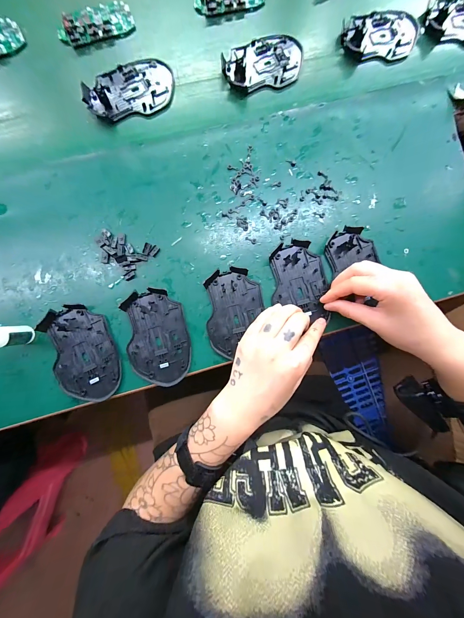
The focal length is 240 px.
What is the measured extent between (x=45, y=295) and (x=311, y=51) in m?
0.488

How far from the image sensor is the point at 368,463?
238 millimetres

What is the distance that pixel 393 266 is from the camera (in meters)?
0.319

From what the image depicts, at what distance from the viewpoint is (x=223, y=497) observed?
24.1 centimetres

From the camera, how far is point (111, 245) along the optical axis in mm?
290

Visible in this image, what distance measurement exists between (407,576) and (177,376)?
247mm

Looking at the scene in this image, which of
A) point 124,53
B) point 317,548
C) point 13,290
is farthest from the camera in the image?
point 124,53

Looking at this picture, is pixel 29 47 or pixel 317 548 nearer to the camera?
pixel 317 548

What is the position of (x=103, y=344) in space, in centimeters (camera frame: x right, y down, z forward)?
(-15.6, 4.4, 28.7)

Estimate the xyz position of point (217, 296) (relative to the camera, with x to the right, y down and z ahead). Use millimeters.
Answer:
(-19, -16, 297)

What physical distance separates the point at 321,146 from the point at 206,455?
41.2 cm

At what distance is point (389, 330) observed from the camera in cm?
24.9

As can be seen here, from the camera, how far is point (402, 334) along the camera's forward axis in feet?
0.791

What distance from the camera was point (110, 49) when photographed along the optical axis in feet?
1.042

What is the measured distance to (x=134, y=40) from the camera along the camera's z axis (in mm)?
318

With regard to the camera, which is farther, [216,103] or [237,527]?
[216,103]

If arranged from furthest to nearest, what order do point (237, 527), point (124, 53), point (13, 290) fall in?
point (124, 53)
point (13, 290)
point (237, 527)

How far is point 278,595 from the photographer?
165mm

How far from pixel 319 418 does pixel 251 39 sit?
0.564 m

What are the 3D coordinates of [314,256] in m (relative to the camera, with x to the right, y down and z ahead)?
(0.107, -0.068, 0.307)

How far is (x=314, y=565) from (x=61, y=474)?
104.3 centimetres

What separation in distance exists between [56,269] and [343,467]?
395mm

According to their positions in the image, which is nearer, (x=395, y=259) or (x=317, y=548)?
(x=317, y=548)
